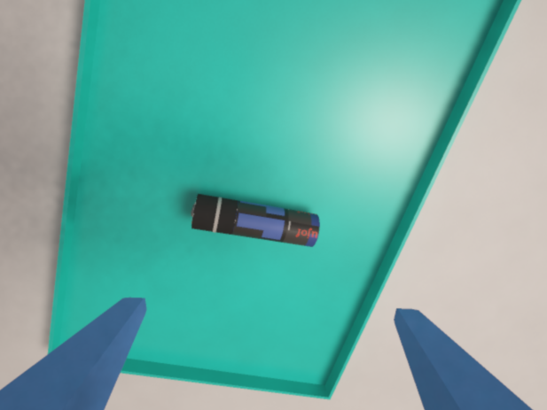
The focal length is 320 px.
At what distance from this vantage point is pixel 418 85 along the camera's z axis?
0.16 metres

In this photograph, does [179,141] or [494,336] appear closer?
[179,141]

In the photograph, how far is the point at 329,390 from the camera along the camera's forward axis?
226mm

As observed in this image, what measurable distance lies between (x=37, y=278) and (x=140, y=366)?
0.266 ft

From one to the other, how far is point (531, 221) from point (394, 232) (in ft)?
0.30

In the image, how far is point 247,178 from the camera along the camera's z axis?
0.17 m

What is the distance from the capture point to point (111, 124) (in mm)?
152

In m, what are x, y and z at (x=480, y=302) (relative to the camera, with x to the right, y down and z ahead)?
(0.143, 0.067, 0.224)

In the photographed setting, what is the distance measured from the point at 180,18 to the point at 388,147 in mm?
121

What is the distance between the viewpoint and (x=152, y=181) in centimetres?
16.5

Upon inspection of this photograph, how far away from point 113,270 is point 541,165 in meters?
0.26

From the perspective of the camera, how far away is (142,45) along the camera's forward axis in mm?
141

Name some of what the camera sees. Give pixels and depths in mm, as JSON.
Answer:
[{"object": "tray", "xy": [268, 124], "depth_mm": 160}, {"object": "battery", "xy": [254, 220], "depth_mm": 160}]

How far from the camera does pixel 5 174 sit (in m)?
0.16

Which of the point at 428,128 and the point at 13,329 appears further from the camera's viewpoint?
the point at 13,329

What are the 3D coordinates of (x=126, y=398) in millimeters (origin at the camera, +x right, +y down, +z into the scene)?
(-101, 132, 223)

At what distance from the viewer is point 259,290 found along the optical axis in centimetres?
19.8
